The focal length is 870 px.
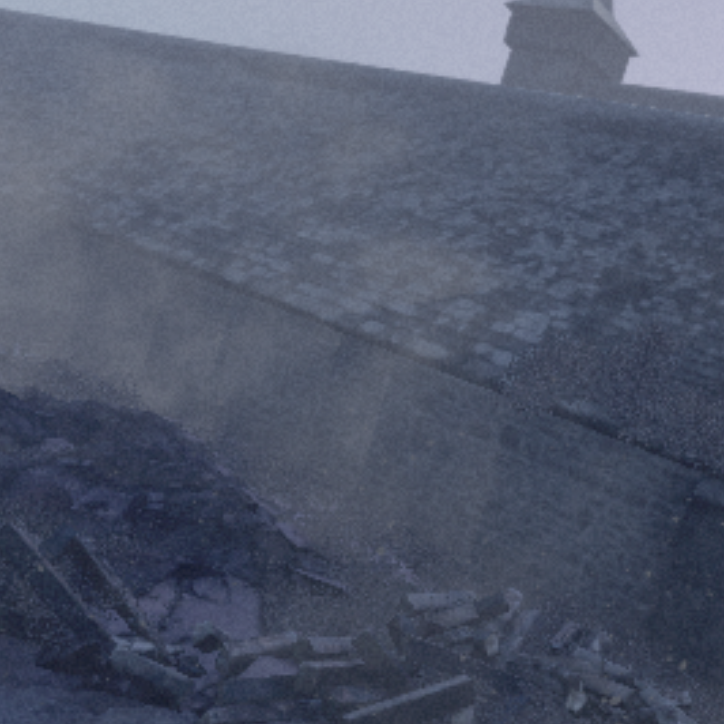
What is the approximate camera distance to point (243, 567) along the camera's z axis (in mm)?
10570

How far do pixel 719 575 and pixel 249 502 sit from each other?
6189mm

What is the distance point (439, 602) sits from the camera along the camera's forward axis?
10768mm

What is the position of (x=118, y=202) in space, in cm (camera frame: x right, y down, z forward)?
(-534, -375, 2158)

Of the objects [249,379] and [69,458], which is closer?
[69,458]

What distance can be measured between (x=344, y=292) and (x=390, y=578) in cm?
589

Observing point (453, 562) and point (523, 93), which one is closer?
point (453, 562)

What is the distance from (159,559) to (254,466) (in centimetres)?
479

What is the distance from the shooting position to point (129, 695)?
8.50 m

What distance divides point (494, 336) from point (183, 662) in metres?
7.13

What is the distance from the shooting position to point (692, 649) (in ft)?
34.5

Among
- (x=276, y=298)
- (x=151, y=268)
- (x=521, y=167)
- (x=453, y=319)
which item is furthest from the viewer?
(x=151, y=268)

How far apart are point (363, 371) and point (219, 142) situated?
34.2 ft

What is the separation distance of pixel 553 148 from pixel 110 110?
14.5 meters

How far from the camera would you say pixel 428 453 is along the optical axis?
14136mm

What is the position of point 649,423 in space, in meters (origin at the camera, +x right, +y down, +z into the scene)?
(3.97, 0.85, 11.58)

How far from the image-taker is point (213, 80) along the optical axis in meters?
27.8

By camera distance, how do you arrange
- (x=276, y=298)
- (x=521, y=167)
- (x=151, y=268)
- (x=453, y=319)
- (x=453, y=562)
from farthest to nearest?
(x=151, y=268)
(x=521, y=167)
(x=276, y=298)
(x=453, y=319)
(x=453, y=562)

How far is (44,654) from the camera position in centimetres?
887

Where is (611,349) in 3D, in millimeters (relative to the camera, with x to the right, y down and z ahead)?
(3688, -184, 12436)

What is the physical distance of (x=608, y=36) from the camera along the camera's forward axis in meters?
33.8

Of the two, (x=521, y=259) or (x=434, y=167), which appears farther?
(x=434, y=167)

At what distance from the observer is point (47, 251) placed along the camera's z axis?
22.3 m
